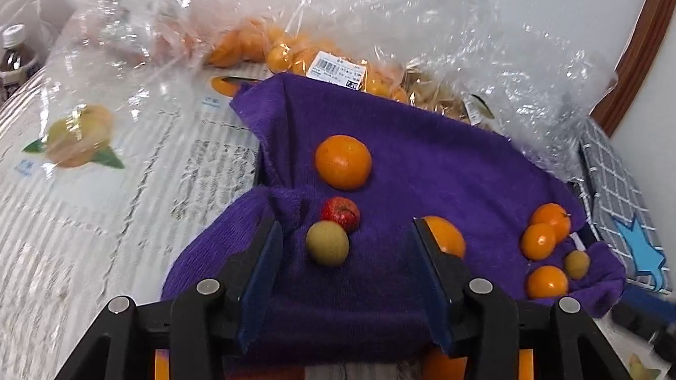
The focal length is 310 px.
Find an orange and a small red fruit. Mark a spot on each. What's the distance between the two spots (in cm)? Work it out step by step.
Orange: pixel (342, 157), depth ≈ 21.0 cm
Small red fruit: pixel (339, 210), depth ≈ 18.3 cm
Gap across the image ≈ 3.0 cm
Depth gap = 21.0 − 18.3 = 2.7 cm
Distance = √(gap across the image² + depth gap²) = √(3.0² + 2.7²) = 4.0 cm
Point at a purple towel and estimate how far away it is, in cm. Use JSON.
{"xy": [460, 173], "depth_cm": 29.5}
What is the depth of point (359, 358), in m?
0.129
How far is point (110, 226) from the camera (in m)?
0.136
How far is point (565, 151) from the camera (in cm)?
33.6
